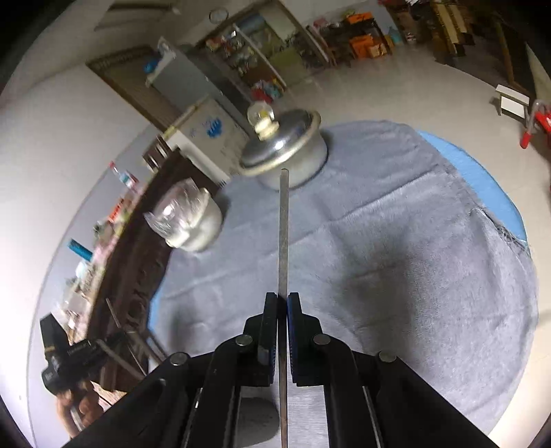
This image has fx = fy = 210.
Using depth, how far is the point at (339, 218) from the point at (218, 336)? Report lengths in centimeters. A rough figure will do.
about 31 centimeters
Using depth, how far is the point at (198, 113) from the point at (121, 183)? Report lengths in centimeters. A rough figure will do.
about 100 centimeters
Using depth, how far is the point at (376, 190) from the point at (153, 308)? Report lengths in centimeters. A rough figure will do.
about 69 centimeters
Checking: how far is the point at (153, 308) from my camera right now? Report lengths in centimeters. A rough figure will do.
about 57 centimeters
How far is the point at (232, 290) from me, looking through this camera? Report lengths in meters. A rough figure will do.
about 0.41 meters
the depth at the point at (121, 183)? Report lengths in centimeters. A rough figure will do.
about 148 centimeters
